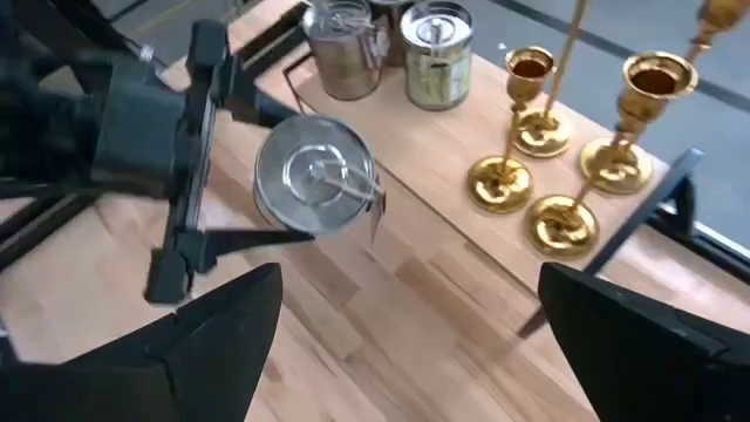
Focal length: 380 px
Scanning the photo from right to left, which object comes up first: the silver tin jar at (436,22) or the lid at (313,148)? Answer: the silver tin jar
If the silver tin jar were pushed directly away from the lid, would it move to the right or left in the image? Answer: right
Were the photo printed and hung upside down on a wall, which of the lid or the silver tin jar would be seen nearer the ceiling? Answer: the lid
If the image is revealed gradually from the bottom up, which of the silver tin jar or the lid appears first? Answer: the lid
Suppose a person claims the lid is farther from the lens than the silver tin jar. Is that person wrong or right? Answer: wrong
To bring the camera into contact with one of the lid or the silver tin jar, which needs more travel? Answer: the silver tin jar
